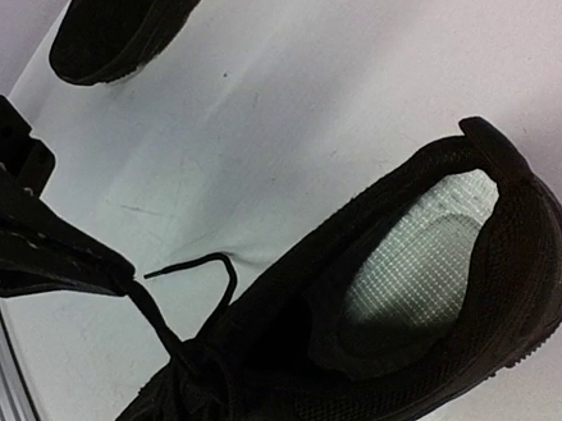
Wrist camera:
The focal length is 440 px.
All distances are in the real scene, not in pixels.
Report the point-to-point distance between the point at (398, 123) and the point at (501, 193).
about 14.4 cm

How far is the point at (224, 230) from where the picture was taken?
about 27.4 cm

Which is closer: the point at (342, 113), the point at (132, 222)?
the point at (342, 113)

